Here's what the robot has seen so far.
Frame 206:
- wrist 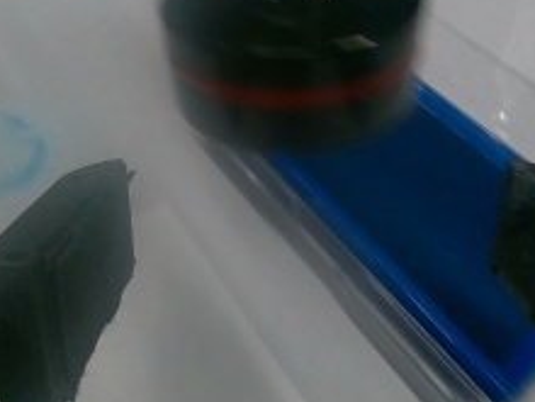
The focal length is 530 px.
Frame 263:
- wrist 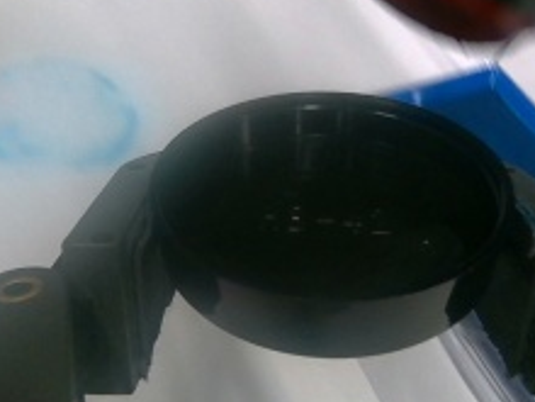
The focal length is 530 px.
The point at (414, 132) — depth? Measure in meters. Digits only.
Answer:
0.087
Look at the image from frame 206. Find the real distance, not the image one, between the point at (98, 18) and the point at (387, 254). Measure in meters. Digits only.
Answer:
0.178
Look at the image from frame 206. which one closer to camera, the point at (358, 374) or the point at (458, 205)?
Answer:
point at (358, 374)
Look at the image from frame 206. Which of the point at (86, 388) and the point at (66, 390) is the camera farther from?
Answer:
point at (86, 388)
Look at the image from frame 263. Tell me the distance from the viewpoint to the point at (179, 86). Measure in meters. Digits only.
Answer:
0.182
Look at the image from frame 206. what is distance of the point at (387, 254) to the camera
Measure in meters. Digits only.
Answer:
0.162
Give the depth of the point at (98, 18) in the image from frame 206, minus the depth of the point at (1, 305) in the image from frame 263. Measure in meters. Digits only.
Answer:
0.183
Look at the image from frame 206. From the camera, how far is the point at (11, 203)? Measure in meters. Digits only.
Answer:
0.175
